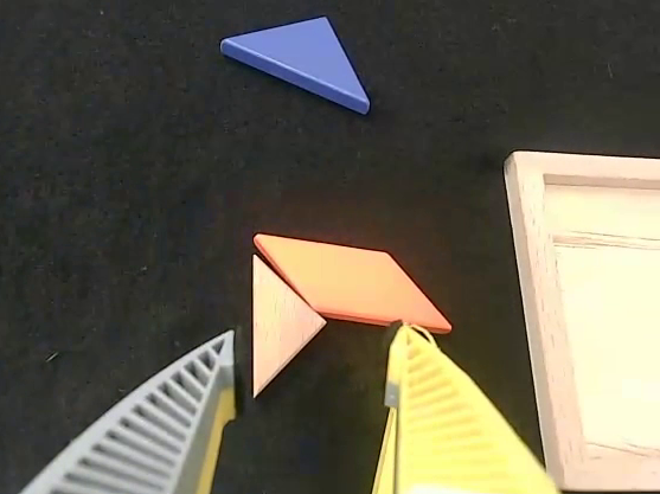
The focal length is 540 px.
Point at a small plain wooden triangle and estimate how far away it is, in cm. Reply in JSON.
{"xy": [279, 325], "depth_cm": 17.9}
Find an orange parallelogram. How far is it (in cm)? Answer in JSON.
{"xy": [352, 281], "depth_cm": 18.9}
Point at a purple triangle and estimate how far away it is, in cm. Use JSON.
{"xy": [303, 58], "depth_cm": 22.4}
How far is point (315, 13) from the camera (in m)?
0.237
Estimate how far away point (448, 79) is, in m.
0.230
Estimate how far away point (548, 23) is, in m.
0.245
